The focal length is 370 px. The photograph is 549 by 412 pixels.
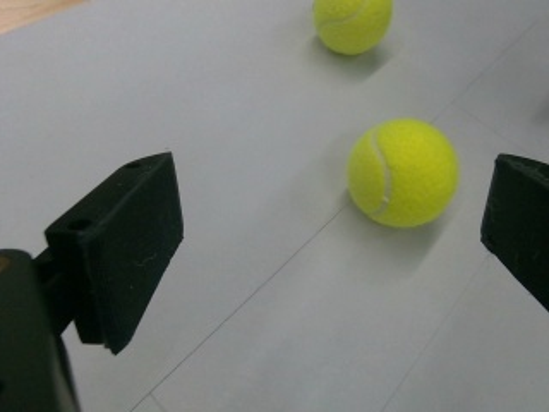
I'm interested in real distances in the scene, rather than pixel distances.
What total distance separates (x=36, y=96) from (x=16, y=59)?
48 mm

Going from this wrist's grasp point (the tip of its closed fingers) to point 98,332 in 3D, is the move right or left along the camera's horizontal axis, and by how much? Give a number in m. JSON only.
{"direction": "left", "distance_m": 0.048}

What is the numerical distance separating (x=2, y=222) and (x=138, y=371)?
0.407ft

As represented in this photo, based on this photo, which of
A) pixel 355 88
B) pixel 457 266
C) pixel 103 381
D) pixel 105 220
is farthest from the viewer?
pixel 355 88

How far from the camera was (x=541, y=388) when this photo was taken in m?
0.19

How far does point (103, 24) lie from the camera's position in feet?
1.10

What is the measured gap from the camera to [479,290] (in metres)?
0.22

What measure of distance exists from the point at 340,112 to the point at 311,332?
0.566 feet

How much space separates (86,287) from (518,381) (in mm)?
228

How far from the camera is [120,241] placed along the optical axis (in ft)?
0.25

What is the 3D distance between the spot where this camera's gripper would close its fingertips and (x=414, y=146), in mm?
113

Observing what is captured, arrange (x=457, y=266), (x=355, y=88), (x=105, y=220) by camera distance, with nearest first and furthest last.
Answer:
1. (x=105, y=220)
2. (x=457, y=266)
3. (x=355, y=88)

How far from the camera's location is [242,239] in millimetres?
234

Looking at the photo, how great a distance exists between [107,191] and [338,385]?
0.536 ft

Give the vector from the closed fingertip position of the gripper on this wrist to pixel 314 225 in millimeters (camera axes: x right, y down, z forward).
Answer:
(12, 17, 135)

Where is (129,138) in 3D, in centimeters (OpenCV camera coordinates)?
(-10.0, -4.8, 27.1)

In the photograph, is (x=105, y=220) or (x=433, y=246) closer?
(x=105, y=220)

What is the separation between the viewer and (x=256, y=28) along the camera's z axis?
0.34 metres

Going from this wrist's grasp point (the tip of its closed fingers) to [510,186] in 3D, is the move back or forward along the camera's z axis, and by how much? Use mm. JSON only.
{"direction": "back", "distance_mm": 23}

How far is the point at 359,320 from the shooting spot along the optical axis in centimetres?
21.1

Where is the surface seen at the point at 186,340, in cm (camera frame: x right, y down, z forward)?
(-4.6, 7.2, 20.2)

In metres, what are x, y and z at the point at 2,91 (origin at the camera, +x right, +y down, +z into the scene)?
(-0.196, -0.083, 0.289)

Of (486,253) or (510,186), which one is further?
(486,253)

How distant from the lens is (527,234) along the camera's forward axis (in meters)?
0.08

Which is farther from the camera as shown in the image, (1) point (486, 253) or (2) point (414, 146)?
(1) point (486, 253)

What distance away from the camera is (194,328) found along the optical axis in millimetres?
206

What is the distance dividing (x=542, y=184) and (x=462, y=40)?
0.35 metres
